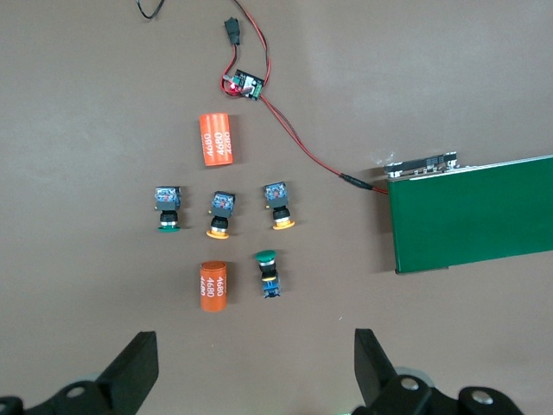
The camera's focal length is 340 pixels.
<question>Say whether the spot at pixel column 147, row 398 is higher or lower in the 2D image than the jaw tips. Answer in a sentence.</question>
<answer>The spot at pixel column 147, row 398 is lower in the 2D image.</answer>
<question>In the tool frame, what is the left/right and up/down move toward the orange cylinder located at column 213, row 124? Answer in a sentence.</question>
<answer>It's 9.4cm to the left and 16.6cm up.</answer>
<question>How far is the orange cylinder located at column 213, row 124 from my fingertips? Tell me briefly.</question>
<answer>42.7cm in a straight line.</answer>
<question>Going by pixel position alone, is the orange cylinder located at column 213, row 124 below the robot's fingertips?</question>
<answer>No.</answer>
